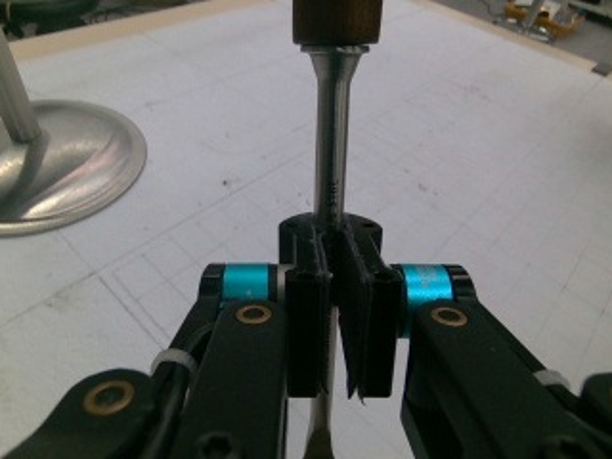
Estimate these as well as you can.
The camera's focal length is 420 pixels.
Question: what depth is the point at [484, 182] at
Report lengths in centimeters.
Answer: 33.5 cm

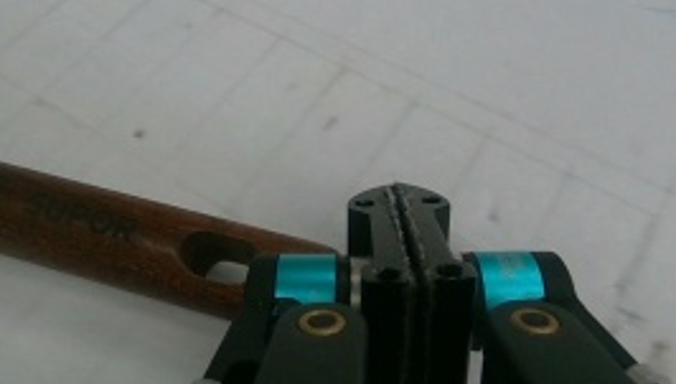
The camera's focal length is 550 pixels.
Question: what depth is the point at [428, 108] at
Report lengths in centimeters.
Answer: 13.1 cm

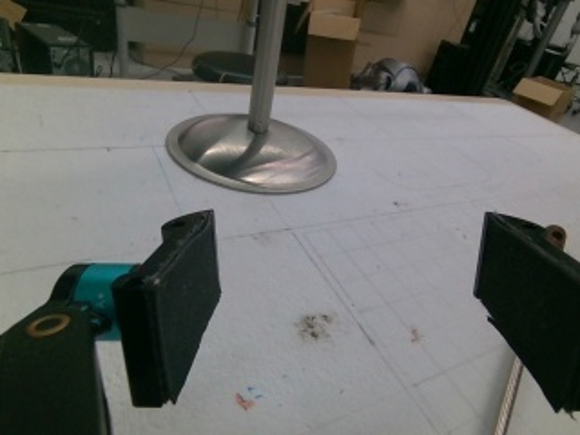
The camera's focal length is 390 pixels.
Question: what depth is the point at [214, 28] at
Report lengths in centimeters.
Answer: 188.9 cm

